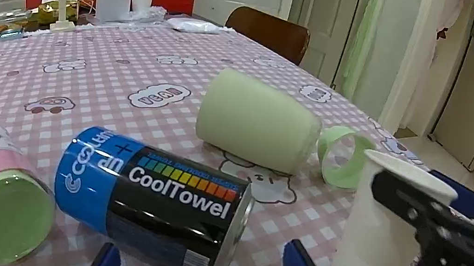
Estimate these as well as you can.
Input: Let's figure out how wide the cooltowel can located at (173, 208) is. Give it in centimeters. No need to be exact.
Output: roughly 6 cm
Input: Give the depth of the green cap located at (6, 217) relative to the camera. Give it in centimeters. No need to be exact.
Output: roughly 13 cm
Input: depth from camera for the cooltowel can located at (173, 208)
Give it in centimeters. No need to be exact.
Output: roughly 14 cm
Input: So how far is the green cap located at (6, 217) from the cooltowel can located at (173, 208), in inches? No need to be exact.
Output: roughly 4 in
